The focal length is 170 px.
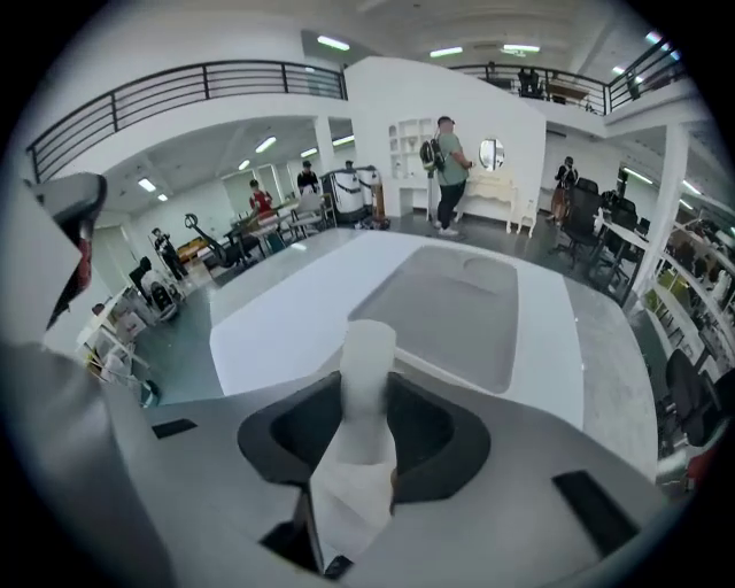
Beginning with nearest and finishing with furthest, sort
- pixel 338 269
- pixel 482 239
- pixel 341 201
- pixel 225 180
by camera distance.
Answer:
1. pixel 338 269
2. pixel 482 239
3. pixel 341 201
4. pixel 225 180

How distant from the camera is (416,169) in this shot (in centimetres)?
287.3

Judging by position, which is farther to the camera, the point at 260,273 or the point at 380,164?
the point at 380,164

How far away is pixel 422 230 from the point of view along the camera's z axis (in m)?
2.610

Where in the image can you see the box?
(454, 309)

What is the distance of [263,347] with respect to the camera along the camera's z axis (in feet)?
0.969

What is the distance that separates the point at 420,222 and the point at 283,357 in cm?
314.6

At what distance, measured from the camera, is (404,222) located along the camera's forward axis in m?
2.992

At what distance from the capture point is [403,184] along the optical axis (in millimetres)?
2912

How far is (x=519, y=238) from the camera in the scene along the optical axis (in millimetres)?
2095

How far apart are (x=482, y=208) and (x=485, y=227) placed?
18.87 inches

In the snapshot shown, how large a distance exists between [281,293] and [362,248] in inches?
11.94

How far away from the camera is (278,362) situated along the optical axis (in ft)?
0.873

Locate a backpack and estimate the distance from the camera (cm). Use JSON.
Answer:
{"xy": [430, 155], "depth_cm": 183.7}

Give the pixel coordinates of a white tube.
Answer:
(369, 356)

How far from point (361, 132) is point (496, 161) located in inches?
109.99

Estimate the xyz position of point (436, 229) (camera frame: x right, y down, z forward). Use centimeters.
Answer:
(108.8, -99.3, 258.6)

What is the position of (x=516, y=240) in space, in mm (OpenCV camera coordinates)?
(2165, -745, 2053)

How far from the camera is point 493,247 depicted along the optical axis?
196.6 cm
